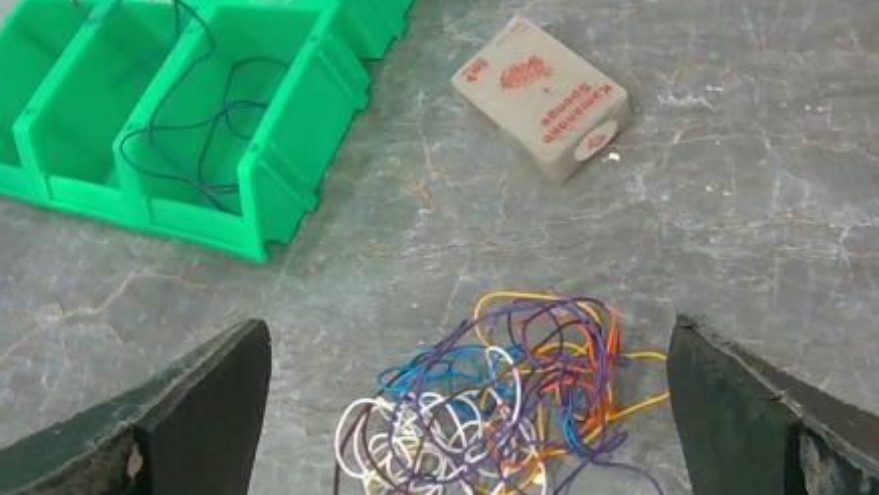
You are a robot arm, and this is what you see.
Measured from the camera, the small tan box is 20 in away.
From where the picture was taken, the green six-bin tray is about 25 in away.
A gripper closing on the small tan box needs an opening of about 3 in.
